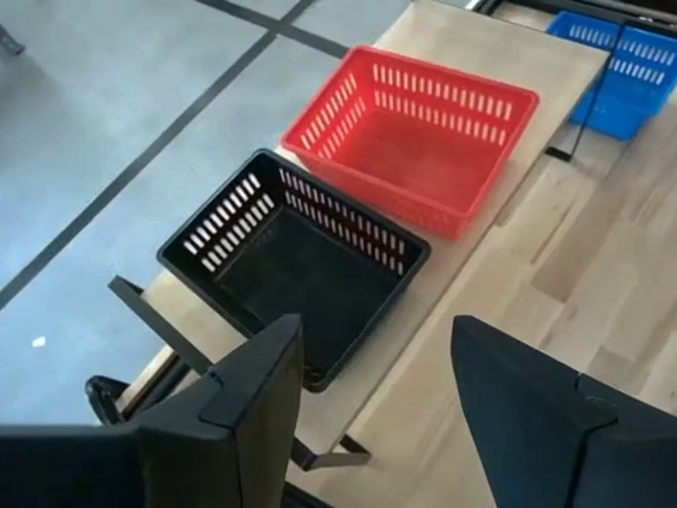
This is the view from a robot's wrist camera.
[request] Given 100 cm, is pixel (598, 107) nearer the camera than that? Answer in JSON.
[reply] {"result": true}
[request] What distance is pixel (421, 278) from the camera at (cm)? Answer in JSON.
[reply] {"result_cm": 32.7}
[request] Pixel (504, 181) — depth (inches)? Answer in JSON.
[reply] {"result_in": 13.8}
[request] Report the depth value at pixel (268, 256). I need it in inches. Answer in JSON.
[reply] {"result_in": 14.4}
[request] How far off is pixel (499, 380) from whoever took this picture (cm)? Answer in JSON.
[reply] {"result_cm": 8.1}
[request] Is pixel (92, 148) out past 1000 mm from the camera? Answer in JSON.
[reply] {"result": true}
